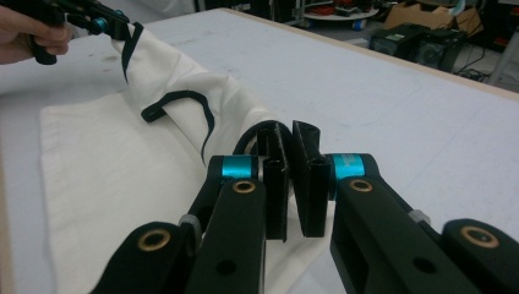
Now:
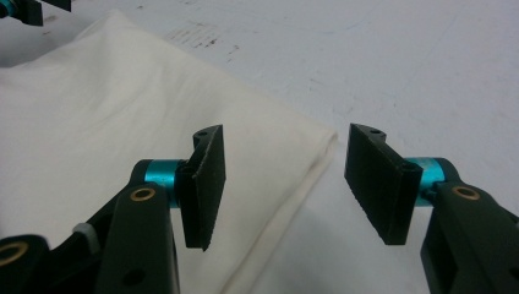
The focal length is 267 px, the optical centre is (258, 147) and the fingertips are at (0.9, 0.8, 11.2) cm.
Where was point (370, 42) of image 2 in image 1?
[381, 141]
